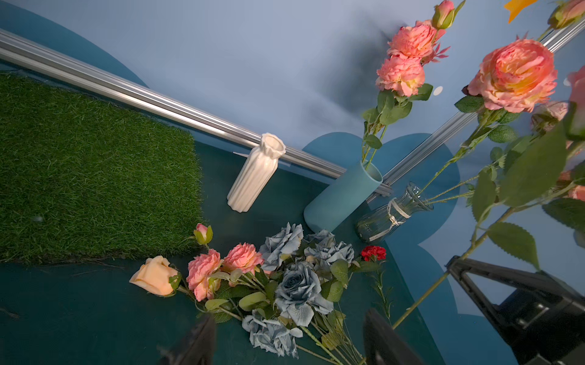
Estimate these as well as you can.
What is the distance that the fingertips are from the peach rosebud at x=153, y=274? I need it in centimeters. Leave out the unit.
26.0
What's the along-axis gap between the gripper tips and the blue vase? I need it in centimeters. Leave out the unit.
37.0
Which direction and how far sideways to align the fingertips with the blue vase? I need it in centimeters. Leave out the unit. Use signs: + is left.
-11.8
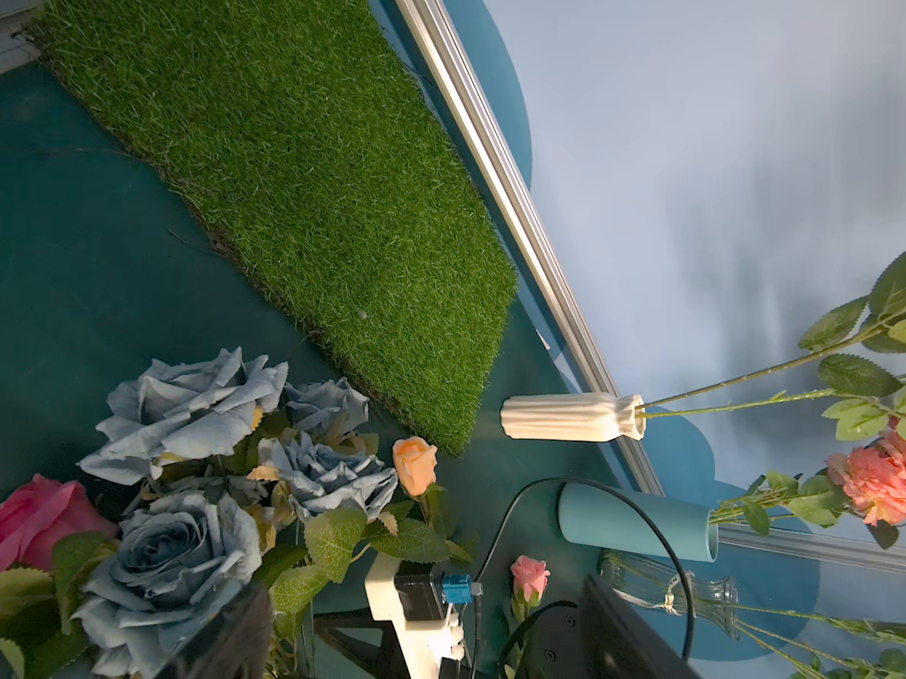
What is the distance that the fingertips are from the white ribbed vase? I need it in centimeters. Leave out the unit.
41.2
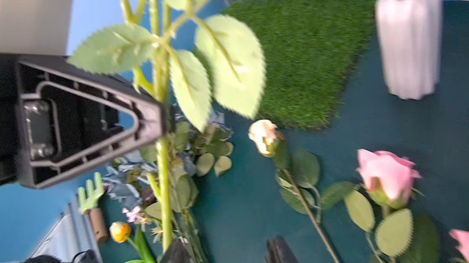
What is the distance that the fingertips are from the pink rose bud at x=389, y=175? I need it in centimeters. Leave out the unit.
27.5
